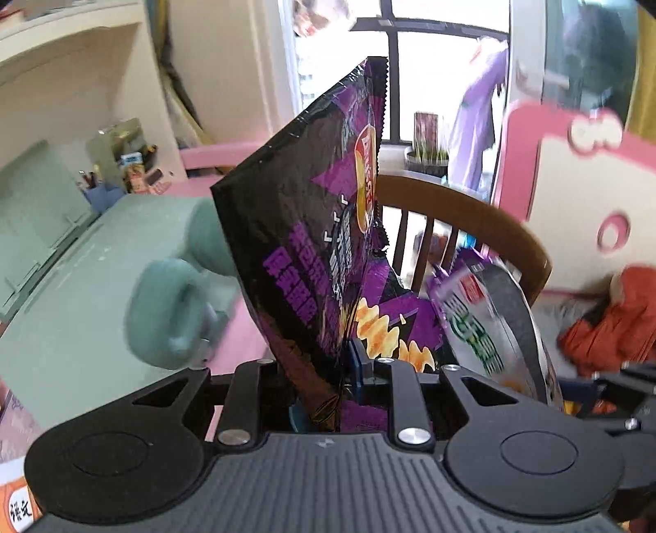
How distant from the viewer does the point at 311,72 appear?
181.1 centimetres

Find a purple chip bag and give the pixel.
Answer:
[312, 230]

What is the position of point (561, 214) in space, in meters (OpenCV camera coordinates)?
(0.482, -0.119, 0.474)

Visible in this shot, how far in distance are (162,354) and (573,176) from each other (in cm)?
69.4

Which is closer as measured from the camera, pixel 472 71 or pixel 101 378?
pixel 101 378

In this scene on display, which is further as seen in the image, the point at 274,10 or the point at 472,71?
the point at 472,71

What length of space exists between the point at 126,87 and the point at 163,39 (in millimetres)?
151

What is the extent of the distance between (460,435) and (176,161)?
0.759 metres

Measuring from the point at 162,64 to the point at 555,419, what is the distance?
841 millimetres

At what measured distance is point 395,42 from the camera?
154.1 centimetres

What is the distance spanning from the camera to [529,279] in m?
0.371

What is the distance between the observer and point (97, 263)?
15.61 inches

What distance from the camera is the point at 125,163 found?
56.6cm

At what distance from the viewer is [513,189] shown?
19.16 inches

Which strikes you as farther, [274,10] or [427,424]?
[274,10]

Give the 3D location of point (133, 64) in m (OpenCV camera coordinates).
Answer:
(-0.404, -0.443, 0.443)

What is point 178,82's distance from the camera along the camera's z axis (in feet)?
1.849

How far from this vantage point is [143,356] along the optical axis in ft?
0.660
